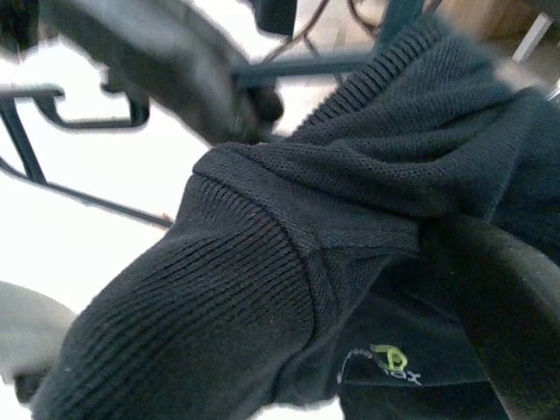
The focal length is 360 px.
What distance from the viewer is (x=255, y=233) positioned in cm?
7.2

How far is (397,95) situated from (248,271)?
2.24 inches

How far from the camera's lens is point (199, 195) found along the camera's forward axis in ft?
0.262

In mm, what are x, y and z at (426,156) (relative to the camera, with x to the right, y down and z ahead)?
(36, -12, 86)

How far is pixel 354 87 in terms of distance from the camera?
0.296 ft

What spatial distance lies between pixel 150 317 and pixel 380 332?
91 mm

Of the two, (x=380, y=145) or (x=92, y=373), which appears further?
(x=380, y=145)

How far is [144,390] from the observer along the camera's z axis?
0.214 feet

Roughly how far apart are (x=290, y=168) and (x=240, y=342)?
0.039 m

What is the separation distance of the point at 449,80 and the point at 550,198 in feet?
0.141

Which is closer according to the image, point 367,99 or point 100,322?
point 100,322

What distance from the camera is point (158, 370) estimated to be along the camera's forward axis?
65 millimetres

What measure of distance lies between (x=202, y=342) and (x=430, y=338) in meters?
0.091

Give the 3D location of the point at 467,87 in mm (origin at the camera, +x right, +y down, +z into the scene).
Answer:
(47, -30, 88)

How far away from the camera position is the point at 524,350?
0.061 meters

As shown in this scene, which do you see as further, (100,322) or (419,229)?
(419,229)

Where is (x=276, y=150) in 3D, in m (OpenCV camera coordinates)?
(-0.001, -0.013, 0.084)

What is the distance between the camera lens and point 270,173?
0.082 m

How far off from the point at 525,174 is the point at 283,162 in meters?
0.065

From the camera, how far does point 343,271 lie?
82mm

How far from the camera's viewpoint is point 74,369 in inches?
2.59
